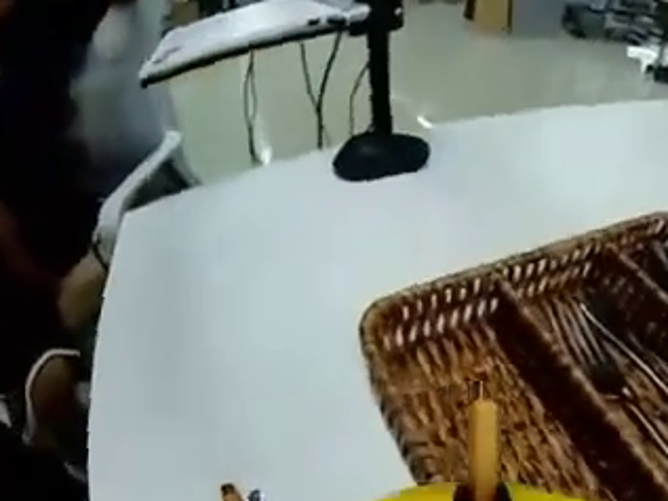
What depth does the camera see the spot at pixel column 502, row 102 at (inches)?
98.5 in.
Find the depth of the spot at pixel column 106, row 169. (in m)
0.785 m.
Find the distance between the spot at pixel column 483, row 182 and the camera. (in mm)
397 mm.
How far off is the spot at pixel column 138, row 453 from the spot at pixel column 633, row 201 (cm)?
45.4 cm.
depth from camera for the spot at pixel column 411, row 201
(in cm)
38.6 cm.
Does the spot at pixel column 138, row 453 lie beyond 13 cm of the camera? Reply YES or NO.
YES.
